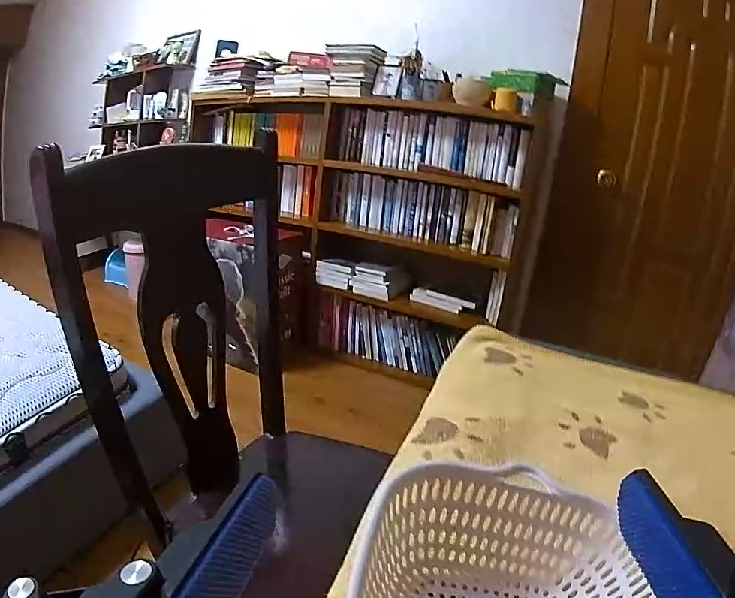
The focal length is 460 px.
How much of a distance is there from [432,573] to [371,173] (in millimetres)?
1662

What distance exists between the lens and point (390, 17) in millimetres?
1727

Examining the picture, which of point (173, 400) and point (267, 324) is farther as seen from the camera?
point (267, 324)

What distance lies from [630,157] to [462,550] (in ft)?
5.429

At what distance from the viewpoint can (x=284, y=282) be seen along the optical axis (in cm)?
185.3

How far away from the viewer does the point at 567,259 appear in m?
1.674

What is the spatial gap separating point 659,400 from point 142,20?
11.268ft

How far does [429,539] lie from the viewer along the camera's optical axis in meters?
0.245

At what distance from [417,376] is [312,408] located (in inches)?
18.69

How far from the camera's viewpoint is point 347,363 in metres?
2.007

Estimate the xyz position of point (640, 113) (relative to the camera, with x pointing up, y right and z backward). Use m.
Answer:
(0.718, 0.962, -1.388)

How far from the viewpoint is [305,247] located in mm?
1930

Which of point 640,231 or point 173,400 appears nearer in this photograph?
point 173,400

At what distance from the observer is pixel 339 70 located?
1652mm

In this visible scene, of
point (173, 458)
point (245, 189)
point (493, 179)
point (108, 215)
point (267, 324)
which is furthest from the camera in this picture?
point (493, 179)

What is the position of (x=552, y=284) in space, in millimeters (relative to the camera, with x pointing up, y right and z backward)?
(68, 729, -1729)

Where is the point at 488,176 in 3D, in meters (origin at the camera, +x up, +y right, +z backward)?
(0.443, 0.417, -1.573)

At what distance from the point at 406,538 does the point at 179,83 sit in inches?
112.35

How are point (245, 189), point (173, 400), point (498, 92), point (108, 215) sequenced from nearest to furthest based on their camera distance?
point (108, 215) → point (173, 400) → point (245, 189) → point (498, 92)

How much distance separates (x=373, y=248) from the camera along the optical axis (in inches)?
77.09

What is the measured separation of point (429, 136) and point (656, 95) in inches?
34.35

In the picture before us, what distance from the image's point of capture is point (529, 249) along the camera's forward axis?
1.686 metres

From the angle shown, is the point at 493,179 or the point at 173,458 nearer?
the point at 173,458
